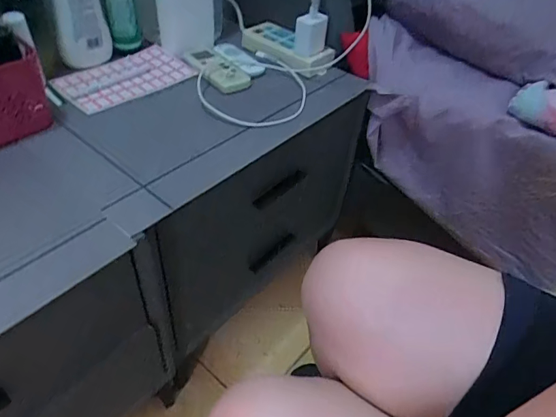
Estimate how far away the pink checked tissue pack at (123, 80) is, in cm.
67.4
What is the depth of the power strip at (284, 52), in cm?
76.6
